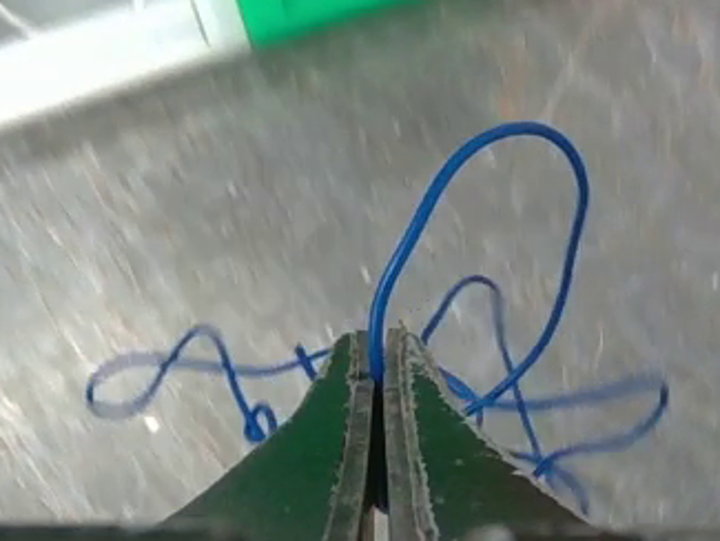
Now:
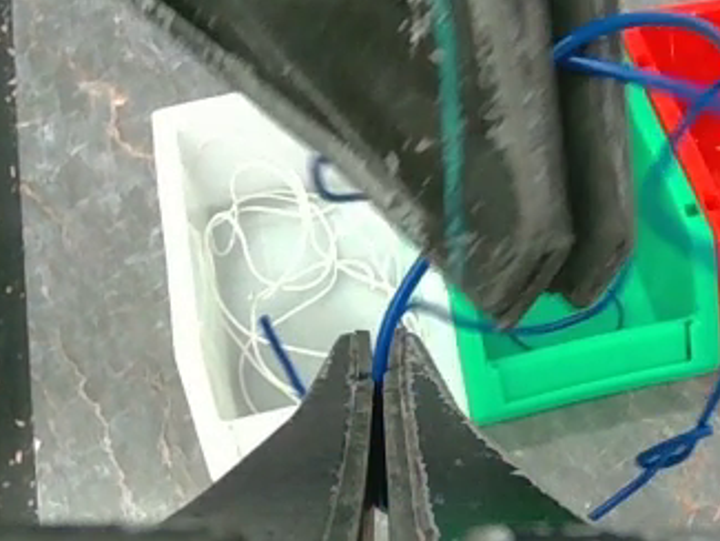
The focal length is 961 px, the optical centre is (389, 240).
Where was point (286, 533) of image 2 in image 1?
on the gripper
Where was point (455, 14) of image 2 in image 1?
out of view
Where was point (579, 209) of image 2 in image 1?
moved
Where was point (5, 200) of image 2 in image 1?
out of view
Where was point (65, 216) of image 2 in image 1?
out of view
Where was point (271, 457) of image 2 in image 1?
on the gripper
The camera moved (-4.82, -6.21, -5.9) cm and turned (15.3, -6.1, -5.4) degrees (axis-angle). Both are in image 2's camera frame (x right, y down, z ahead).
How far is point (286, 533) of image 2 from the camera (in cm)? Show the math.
In image 1: it moves with the camera, so can't triangulate
Estimated depth ~ 7.5 cm
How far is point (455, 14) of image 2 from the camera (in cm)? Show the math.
In image 1: out of view, so can't triangulate
Estimated depth ~ 11.1 cm
